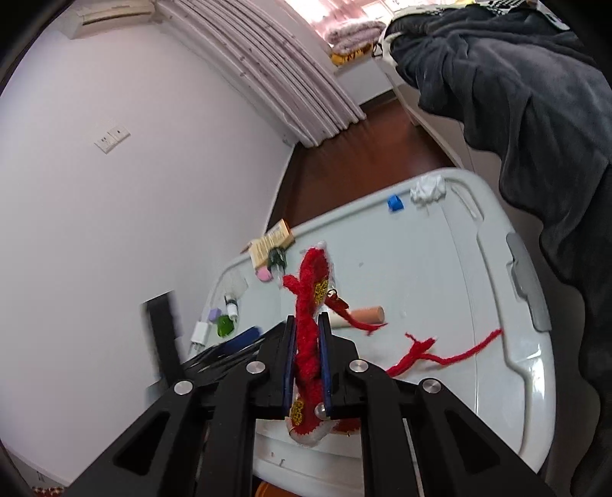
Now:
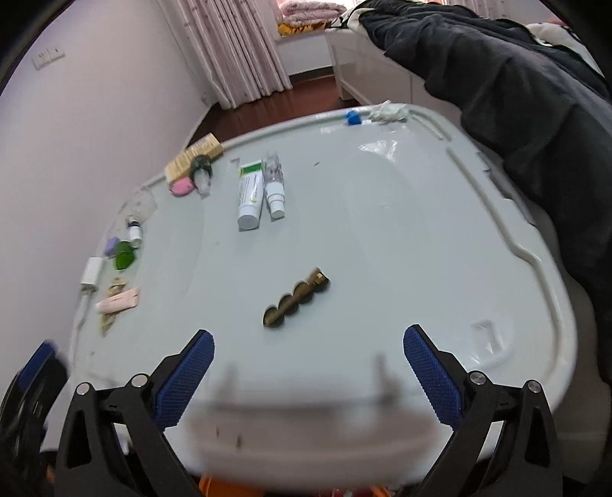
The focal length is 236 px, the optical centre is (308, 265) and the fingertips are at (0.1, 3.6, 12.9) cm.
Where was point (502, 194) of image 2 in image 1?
[518, 294]
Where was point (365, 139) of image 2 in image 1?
[405, 228]
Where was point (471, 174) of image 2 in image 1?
[491, 271]
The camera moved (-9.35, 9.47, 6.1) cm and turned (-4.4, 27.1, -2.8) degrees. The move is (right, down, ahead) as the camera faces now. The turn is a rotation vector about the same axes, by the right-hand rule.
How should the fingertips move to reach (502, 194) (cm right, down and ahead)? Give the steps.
Same point in image 1: (518, 294)
Lens distortion: too large to triangulate
Depth: about 17.2 cm
Right of the camera: about 20.0 cm
Down from the camera: about -7.3 cm
Offset = (right, down, depth) - fingertips = (20.0, -7.3, 17.2) - (0.1, 3.6, 12.9) = (19.9, -10.9, 4.3) cm
Would the fingertips close on that exact spot? no
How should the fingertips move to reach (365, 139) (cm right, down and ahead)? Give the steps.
Same point in image 1: (405, 228)
Lens distortion: too large to triangulate
Depth: about 27.0 cm
Right of the camera: about 7.5 cm
Down from the camera: about -16.5 cm
Offset = (right, down, depth) - fingertips = (7.5, -16.5, 27.0) - (0.1, 3.6, 12.9) = (7.4, -20.1, 14.1) cm
Would the fingertips close on that exact spot? no
